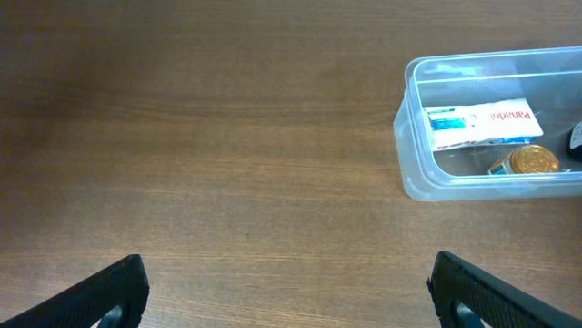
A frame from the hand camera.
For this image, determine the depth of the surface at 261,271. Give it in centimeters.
32.0 cm

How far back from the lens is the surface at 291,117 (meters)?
0.389 m

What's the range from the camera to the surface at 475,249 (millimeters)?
316 mm

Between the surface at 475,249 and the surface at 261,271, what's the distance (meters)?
0.232 m

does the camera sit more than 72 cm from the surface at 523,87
no

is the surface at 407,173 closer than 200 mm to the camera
no

